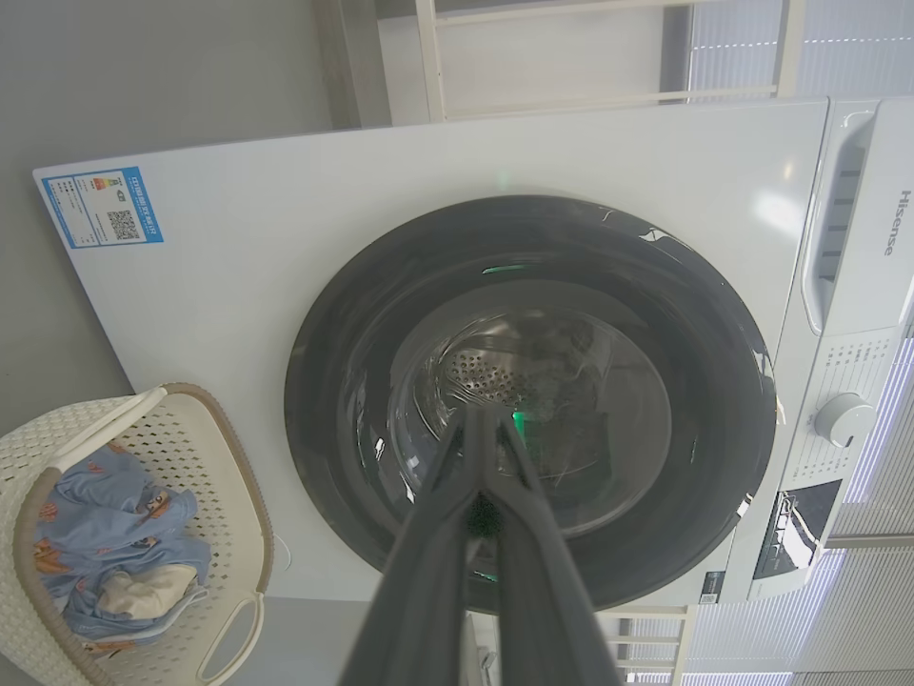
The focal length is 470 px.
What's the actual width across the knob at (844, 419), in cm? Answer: 5 cm.
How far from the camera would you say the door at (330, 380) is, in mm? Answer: 467 mm.
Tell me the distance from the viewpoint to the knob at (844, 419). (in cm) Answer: 49 cm.
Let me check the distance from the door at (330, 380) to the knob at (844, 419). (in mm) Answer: 537 mm.
